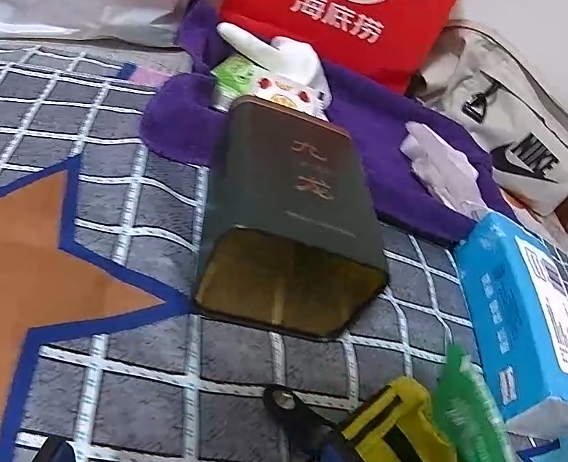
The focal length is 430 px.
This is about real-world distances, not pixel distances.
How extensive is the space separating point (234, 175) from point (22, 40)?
11.79 inches

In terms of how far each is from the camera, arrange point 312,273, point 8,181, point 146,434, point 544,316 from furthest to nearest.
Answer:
point 544,316
point 8,181
point 312,273
point 146,434

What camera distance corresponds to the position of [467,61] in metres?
0.47

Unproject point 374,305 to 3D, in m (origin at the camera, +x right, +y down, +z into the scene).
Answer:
(0.056, 0.044, 0.255)

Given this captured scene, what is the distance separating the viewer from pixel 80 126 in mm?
261

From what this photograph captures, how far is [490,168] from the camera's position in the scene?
1.511 feet

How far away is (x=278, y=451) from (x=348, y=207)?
0.377ft

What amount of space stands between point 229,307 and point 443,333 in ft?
0.52

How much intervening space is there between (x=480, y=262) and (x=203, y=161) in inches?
8.56

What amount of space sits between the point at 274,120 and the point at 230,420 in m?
0.16

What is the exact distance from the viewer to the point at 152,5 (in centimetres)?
34.6

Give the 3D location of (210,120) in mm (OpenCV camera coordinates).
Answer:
(-43, -70, 259)

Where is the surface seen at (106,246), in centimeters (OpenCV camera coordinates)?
(-8.8, 0.6, 20.1)

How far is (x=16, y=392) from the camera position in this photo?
0.434 feet

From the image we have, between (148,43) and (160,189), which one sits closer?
(160,189)

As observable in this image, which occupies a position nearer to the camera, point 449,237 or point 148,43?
point 449,237

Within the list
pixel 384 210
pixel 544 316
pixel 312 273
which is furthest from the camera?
pixel 384 210

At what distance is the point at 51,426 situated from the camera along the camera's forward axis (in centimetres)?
13.0

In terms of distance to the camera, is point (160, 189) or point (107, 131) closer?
point (160, 189)

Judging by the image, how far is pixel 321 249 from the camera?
17.2 centimetres

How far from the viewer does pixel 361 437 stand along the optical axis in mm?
168

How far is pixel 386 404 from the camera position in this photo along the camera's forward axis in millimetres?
180

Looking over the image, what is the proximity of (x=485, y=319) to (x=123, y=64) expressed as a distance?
35.6 cm
